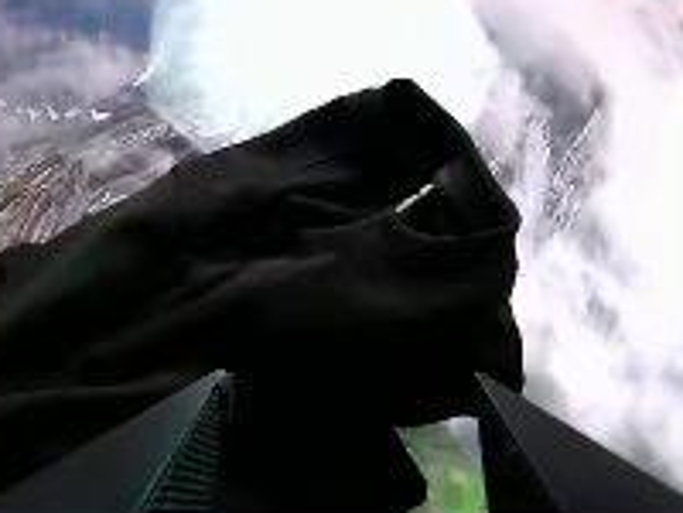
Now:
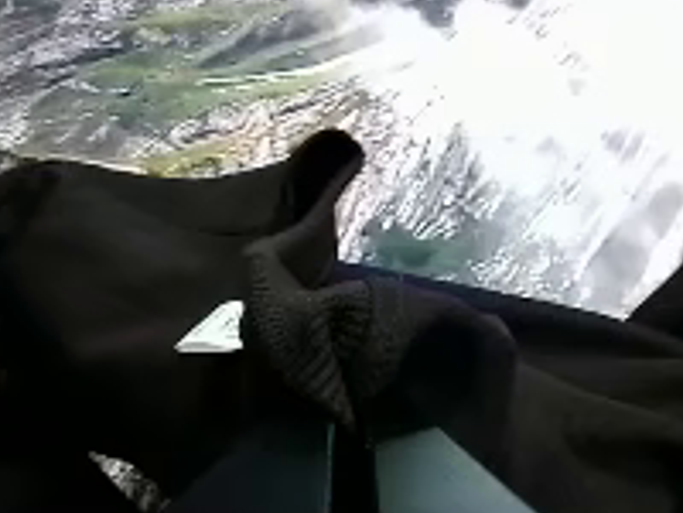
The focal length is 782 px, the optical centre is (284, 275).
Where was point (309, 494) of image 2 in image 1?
on the gripper
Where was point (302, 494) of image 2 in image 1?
on the gripper
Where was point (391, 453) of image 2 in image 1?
on the gripper
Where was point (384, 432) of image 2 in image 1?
on the gripper
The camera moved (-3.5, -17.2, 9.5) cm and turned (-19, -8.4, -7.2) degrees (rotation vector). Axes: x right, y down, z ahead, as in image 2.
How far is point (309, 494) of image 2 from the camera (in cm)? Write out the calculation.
Same point in image 1: it moves with the camera, so can't triangulate
Depth by eye ≈ 11.0 cm
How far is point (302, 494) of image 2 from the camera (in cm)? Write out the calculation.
Same point in image 1: it moves with the camera, so can't triangulate
Depth by eye ≈ 11.0 cm
